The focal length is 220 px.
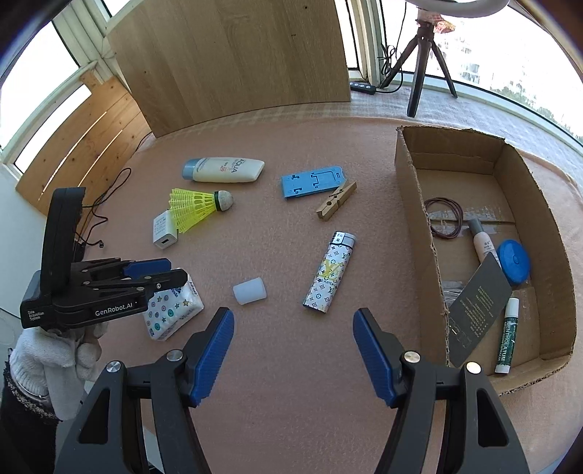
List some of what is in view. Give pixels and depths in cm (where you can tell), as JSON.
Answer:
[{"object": "cardboard box", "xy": [415, 204], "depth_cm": 17.0}, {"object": "wooden board", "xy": [237, 62], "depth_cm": 31.3}, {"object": "small white cap", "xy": [249, 291], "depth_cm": 21.3}, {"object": "patterned lighter", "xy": [329, 272], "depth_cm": 20.2}, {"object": "tripod", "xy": [422, 55]}]

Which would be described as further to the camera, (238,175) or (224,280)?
(238,175)

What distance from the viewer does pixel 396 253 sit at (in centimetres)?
20.3

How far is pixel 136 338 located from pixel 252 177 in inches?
10.67

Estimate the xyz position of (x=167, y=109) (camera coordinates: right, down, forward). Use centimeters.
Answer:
(-32.2, -37.0, 42.7)

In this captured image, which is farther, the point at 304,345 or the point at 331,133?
the point at 331,133

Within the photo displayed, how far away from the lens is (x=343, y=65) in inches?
11.18

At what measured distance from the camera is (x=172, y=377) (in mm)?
61

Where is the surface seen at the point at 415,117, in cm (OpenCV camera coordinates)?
(20.8, -23.0, 29.0)

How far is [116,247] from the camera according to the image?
0.33m

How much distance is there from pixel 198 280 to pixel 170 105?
48.1cm

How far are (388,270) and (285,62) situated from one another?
394 mm

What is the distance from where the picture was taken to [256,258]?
0.24m

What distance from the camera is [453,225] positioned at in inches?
7.58

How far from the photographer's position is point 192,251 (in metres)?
0.27

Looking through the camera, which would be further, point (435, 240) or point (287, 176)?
point (287, 176)

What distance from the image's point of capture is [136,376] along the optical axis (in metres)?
0.06

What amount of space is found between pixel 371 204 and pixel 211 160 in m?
0.23
